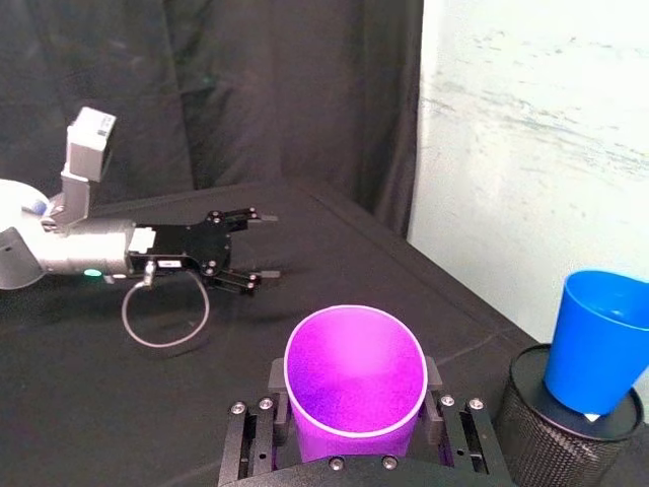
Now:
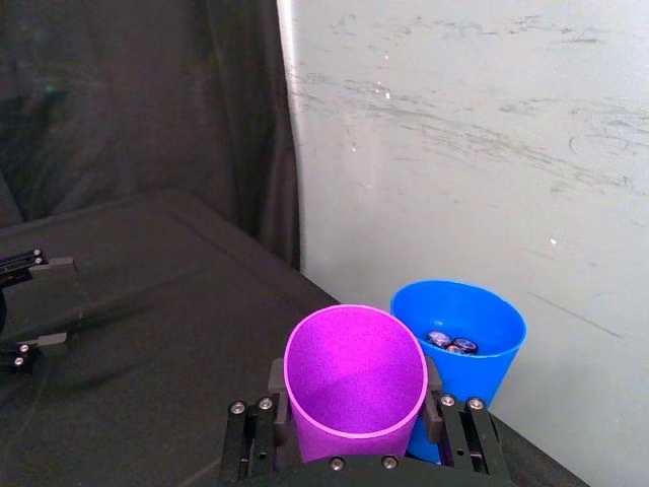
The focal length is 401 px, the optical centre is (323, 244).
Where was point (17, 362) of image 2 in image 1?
[249, 286]
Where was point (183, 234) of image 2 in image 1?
[324, 215]
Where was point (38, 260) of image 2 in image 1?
[253, 215]
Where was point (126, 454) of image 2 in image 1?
hidden
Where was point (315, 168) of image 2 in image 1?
[435, 171]
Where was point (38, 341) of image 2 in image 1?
[261, 274]
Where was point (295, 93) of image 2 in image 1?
[427, 100]
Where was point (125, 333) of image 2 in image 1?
[290, 286]
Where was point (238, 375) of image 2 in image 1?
hidden
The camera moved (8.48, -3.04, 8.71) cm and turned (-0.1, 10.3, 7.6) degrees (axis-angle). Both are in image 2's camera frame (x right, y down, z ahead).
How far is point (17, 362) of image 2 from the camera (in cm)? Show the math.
In image 1: (249, 286)
Lens distortion: small
Corrected for the turn = (249, 286) rotated by (0.1, -10.3, -7.6) degrees = (178, 302)
Shift in x = 178 - 17 = 161 px
Pixels from centre = 178 - 323 = -145 px
Depth = (focal length * move right - pixels from centre * move ahead) / shift = (401 * 8.48 - (-145) * 8.71) / 161 = (3400.48 - (-1262.95)) / 161 = 4663.43 / 161 = 29.0 cm
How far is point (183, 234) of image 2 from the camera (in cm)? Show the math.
In image 1: (324, 215)
Lens distortion: small
Corrected for the turn = (324, 215) rotated by (0.1, -10.3, -7.6) degrees = (247, 219)
Shift in x = 247 - 183 = 64 px
Pixels from centre = 247 - 323 = -76 px
Depth = (focal length * move right - pixels from centre * move ahead) / shift = (401 * 8.48 - (-76) * 8.71) / 64 = (3400.48 - (-661.96)) / 64 = 4062.44 / 64 = 63.5 cm
